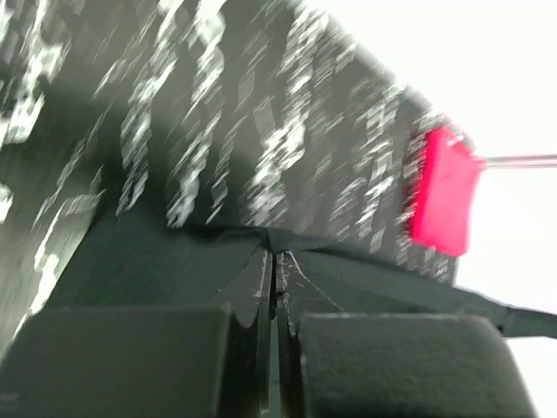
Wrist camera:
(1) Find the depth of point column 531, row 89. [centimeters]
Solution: 53.2
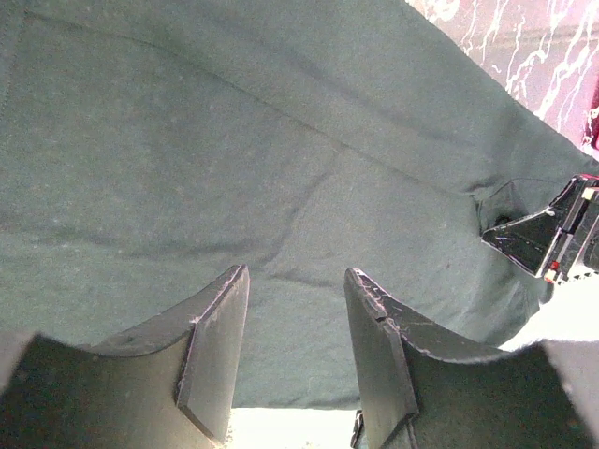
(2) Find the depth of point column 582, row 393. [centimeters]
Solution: 3.1
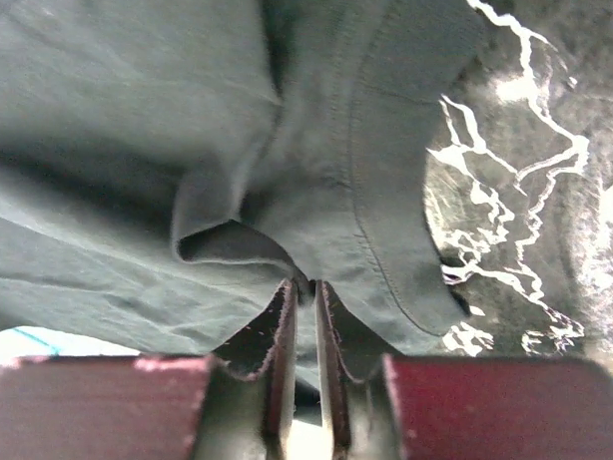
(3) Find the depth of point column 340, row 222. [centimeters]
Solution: 16.2
